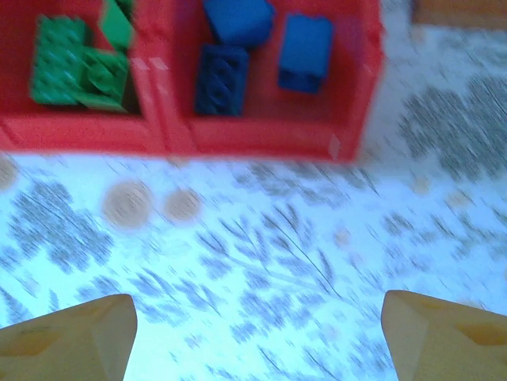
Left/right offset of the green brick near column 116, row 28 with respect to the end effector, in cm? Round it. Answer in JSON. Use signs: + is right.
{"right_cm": -10}
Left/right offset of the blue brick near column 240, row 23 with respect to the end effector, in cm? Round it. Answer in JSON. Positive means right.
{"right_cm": -1}
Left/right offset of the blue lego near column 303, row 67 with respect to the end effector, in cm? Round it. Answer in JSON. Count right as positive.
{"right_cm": 3}
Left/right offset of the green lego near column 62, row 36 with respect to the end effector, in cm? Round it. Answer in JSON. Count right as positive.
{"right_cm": -14}
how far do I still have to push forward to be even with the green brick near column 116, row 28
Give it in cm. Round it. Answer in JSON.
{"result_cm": 18}
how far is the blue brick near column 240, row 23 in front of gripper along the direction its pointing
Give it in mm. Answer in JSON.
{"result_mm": 167}
